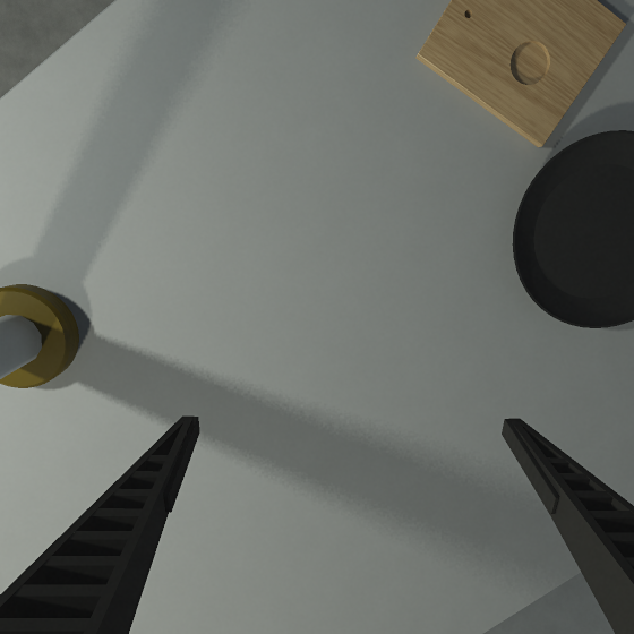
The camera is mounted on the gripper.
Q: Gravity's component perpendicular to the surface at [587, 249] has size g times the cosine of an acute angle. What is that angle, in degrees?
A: 0
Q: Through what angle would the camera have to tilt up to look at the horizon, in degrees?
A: 77
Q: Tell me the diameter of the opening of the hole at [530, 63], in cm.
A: 3.3
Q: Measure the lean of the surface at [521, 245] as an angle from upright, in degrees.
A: 59
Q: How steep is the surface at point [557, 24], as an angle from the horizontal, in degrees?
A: 0
